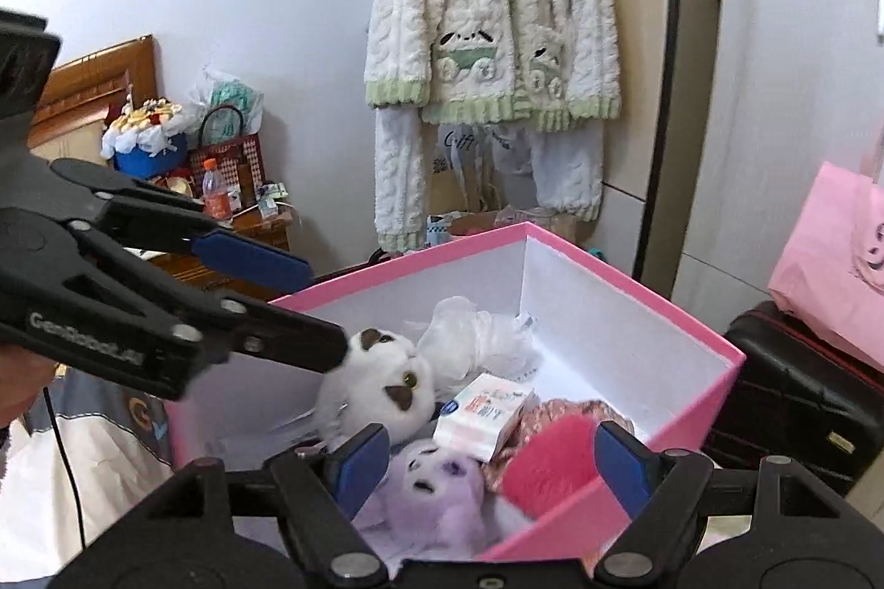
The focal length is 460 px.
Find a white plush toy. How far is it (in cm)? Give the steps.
Position in the image: (384, 385)
Endpoints: (321, 386), (433, 386)
Apparent span = 433 − 321 = 112 px
Real span ≈ 7.3 cm
Depth = focal length × real span / apparent span = 460 × 7.3 / 112 = 30.0 cm
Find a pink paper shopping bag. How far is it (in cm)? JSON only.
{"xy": [870, 270], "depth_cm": 52.2}
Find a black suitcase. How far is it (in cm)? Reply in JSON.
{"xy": [801, 398], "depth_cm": 59.0}
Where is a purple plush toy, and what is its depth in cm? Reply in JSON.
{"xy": [429, 494], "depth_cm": 24.2}
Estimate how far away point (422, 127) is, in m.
0.884
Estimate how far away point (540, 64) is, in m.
0.848
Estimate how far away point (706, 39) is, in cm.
85.5
